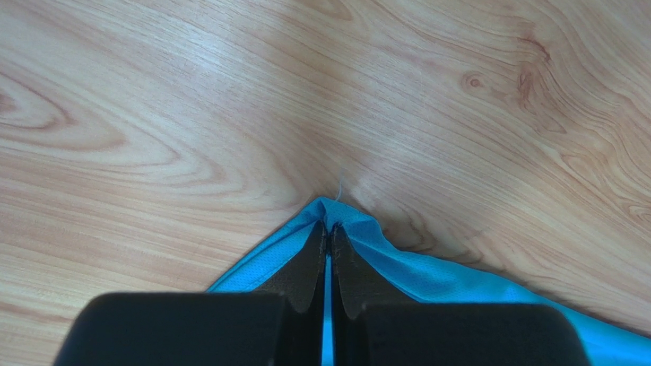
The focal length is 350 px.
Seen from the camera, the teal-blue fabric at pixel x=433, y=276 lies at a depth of 6.6 in.
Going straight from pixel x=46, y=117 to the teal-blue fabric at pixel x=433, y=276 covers 6.7 in.
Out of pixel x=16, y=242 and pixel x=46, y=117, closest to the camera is pixel x=46, y=117.
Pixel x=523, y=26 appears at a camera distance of 4.3 in.
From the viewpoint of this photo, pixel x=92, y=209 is 5.5 in away.
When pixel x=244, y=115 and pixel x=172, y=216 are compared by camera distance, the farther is pixel x=172, y=216.
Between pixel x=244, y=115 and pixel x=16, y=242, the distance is 4.7 in.
